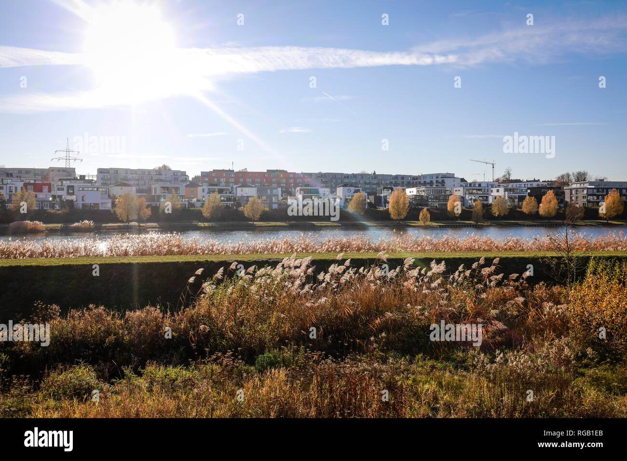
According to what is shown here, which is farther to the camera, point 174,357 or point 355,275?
point 355,275

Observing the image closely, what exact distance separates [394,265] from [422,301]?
2642mm

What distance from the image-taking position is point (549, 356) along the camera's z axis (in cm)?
576

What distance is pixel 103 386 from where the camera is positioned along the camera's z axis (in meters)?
5.05

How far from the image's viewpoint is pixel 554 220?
7012 cm

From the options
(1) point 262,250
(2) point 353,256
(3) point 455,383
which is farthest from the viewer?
(1) point 262,250

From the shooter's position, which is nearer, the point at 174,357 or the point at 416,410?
the point at 416,410

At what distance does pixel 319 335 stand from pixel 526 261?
665cm

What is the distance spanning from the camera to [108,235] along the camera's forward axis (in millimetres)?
42469

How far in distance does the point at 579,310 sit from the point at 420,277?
284 cm

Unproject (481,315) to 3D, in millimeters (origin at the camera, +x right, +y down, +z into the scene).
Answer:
(3031, 1531, 7246)

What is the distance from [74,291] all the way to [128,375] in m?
4.97

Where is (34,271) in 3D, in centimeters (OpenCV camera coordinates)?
(-674, 100, 970)

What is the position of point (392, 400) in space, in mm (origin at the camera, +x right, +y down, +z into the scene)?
(849, 1825, 4289)

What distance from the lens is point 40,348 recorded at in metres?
6.18

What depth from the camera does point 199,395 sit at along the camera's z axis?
14.7ft

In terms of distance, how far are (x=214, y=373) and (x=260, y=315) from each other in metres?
1.83

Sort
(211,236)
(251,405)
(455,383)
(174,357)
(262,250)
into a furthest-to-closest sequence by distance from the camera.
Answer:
(211,236)
(262,250)
(174,357)
(455,383)
(251,405)

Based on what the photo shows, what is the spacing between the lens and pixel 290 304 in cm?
732

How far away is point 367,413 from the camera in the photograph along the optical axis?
13.2 feet

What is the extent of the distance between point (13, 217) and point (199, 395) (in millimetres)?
62885

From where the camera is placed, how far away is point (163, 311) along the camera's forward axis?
26.9 feet

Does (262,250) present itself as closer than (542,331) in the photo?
No
